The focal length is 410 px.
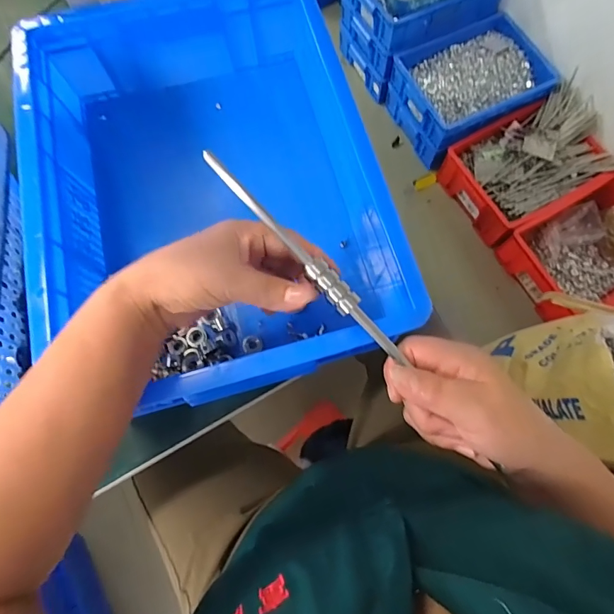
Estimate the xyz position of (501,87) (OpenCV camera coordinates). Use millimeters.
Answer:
(618, -700, 1251)

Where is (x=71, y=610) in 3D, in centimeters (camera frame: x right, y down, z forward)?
(-48.7, 62.5, 88.3)

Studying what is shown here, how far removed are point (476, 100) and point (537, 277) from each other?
586 millimetres

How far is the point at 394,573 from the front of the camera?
8.28 inches

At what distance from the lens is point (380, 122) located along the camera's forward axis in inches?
53.67

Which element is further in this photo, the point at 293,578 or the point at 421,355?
the point at 421,355

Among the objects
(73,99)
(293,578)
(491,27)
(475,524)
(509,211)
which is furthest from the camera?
(491,27)

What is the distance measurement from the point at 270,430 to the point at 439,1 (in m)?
1.295

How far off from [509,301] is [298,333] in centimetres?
103.6

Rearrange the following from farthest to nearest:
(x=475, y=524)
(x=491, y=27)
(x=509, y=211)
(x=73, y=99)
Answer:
(x=491, y=27)
(x=509, y=211)
(x=73, y=99)
(x=475, y=524)

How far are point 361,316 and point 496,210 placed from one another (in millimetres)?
1035

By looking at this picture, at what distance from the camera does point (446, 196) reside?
1.278m

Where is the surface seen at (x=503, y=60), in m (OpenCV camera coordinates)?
(0.641, -0.806, 1.279)

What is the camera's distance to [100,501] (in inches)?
42.66

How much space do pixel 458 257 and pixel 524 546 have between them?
1.156 metres

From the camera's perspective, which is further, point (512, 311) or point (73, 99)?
point (512, 311)

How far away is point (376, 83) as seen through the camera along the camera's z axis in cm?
137.0

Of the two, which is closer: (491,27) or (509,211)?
(509,211)

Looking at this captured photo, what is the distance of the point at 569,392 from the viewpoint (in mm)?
660

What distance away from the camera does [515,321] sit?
4.023 ft

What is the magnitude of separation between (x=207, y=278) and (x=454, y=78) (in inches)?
51.21

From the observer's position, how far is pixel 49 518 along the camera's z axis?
24.5 cm

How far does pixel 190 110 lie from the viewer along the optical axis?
494mm
